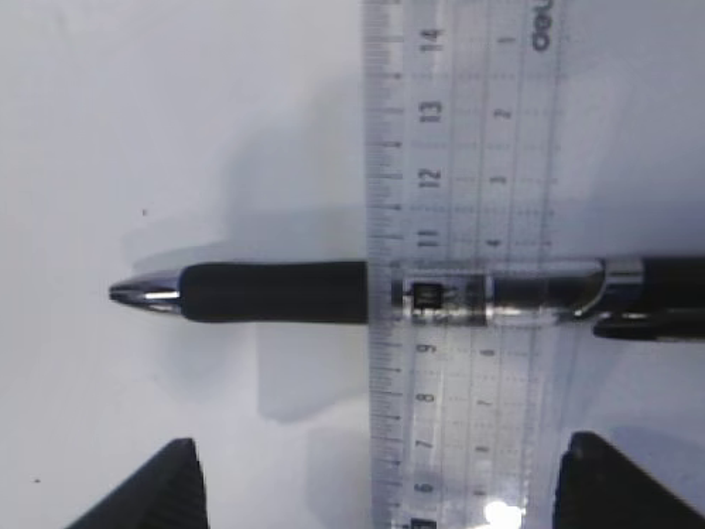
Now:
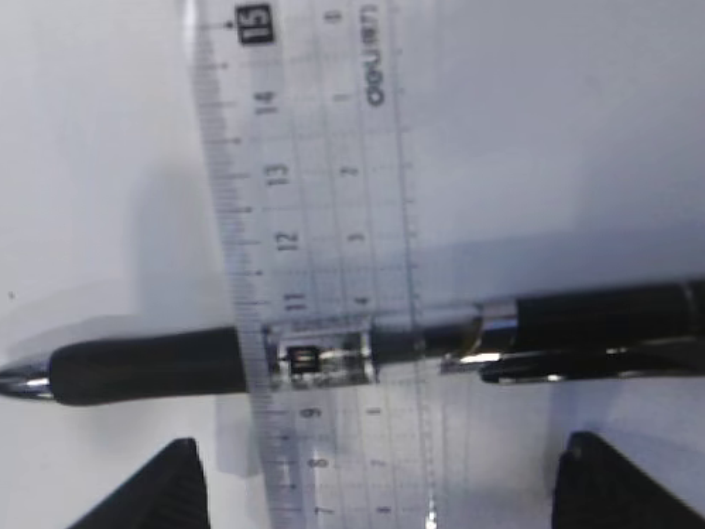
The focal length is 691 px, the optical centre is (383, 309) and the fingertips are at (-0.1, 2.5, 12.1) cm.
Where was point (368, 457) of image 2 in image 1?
[475, 396]
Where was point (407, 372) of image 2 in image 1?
[526, 318]
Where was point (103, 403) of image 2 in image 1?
[229, 323]
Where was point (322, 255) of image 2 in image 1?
[462, 195]
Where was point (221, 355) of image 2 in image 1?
[347, 286]
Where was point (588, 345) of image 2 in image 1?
out of view
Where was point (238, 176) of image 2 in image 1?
[392, 110]
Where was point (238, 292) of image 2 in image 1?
[373, 224]
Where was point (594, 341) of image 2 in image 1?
out of view
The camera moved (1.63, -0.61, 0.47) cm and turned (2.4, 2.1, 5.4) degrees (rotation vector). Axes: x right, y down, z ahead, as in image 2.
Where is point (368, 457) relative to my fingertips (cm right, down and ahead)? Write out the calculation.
Same point in image 1: (475, 396)
Lens distortion: small
With the camera's turn undone = (475, 396) rotated by (-2.4, -2.1, -5.4) degrees = (459, 417)
Parallax in x = 459 - 368 = 91 px
Pixels from centre = 459 - 383 = 76 px
Depth = (focal length * move right - pixels from centre * move ahead) / parallax = (691 * 1.63 - 76 * 0.47) / 91 = (1126.33 - 35.72) / 91 = 1090.61 / 91 = 12.0 cm
Right of the camera = (x - centre x) * depth / focal length = (368 - 383) * 12.0 / 691 = -0.3 cm
Down from the camera = (y - centre y) * depth / focal length = (457 - 309) * 12.0 / 691 = 2.6 cm
Offset = (right, down, depth) - fingertips = (-0.3, 2.6, 12.0) - (-0.1, 2.5, 12.1) = (-0.2, 0.1, -0.1) cm
Between the fingers? yes
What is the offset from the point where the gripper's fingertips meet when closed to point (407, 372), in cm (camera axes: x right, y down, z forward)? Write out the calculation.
Same point in image 1: (526, 318)
Lens distortion: small
With the camera's turn undone = (526, 318) rotated by (-2.4, -2.1, -5.4) degrees = (502, 335)
Parallax in x = 502 - 407 = 95 px
Pixels from centre = 502 - 383 = 119 px
Depth = (focal length * move right - pixels from centre * move ahead) / parallax = (691 * 1.63 - 119 * 0.47) / 95 = (1126.33 - 55.93) / 95 = 1070.4 / 95 = 11.3 cm
Right of the camera = (x - centre x) * depth / focal length = (407 - 383) * 11.3 / 691 = 0.4 cm
Down from the camera = (y - centre y) * depth / focal length = (372 - 309) * 11.3 / 691 = 1.0 cm
Offset = (right, down, depth) - fingertips = (0.4, 1.0, 11.3) - (-0.1, 2.5, 12.1) = (0.5, -1.5, -0.8) cm
Between the fingers? maybe
